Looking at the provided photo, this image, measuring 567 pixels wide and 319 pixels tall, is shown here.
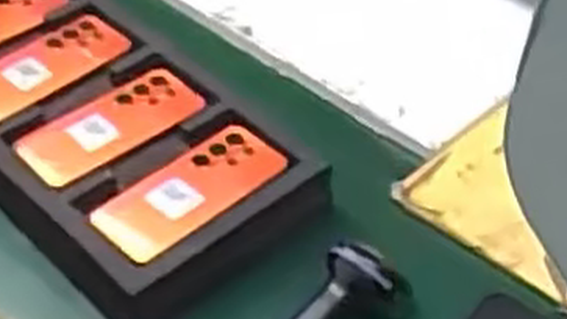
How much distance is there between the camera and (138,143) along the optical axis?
3.376ft

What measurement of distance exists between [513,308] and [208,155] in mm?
304

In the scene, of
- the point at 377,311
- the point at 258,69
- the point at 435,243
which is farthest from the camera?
the point at 258,69

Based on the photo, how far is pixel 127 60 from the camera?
42.87 inches

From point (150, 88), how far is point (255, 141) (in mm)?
136

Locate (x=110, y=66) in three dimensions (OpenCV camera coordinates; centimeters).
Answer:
(-17.1, -9.2, 108.6)

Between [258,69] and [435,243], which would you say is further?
[258,69]

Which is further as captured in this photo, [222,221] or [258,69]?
[258,69]

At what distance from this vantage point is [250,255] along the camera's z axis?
3.092 ft

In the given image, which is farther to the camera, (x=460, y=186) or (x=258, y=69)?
(x=258, y=69)

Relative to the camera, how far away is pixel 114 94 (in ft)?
3.51

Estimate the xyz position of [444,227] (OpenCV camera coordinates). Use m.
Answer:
(0.145, 0.061, 0.976)

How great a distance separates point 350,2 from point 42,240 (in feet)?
2.49

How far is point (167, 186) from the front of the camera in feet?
3.20

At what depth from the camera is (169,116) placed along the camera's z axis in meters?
1.05

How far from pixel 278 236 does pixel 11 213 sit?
0.850ft

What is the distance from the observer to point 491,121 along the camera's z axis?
42.42 inches

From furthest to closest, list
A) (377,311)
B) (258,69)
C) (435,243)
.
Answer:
(258,69)
(435,243)
(377,311)

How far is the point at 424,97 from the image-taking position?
1657mm

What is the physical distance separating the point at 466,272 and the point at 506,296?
0.04 meters

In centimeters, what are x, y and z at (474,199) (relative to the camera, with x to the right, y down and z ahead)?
(17.4, 3.6, 99.0)

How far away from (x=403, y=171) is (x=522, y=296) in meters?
0.17

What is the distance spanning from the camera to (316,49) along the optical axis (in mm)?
1707
